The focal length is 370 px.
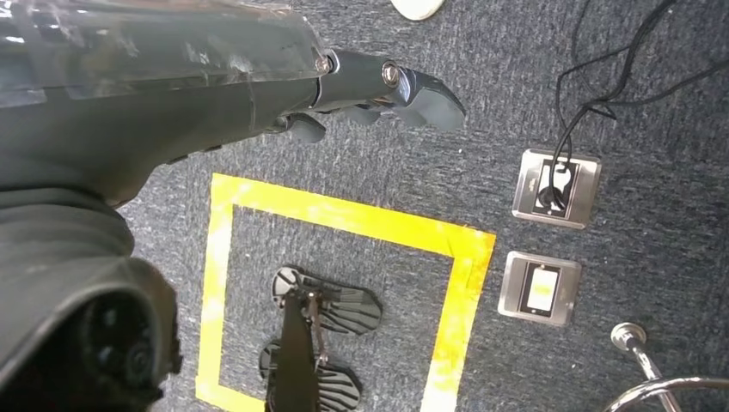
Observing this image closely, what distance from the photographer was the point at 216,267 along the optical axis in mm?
805

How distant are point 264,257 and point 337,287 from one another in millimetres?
169

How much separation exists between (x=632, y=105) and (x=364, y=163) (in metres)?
0.418

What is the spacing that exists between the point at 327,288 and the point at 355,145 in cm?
27.6

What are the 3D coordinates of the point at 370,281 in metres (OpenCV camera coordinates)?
(0.009, 0.146, 0.695)

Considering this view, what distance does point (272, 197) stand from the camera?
2.409ft

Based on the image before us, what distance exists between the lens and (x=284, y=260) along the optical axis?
74.5 centimetres

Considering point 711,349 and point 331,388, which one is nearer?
point 711,349

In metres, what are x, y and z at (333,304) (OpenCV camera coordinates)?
(-0.059, 0.192, 0.703)

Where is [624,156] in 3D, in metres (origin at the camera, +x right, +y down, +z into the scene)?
(0.386, -0.069, 0.547)

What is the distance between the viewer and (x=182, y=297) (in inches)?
33.41

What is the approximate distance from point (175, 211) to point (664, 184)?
2.960 ft

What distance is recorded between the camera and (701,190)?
20.76 inches

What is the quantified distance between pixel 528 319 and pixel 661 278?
0.204 meters

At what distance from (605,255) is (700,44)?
319mm

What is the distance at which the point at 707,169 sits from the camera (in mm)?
522

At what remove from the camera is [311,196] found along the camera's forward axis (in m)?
0.706

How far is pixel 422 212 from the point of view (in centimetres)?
64.8

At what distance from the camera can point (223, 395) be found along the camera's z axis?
0.855 m
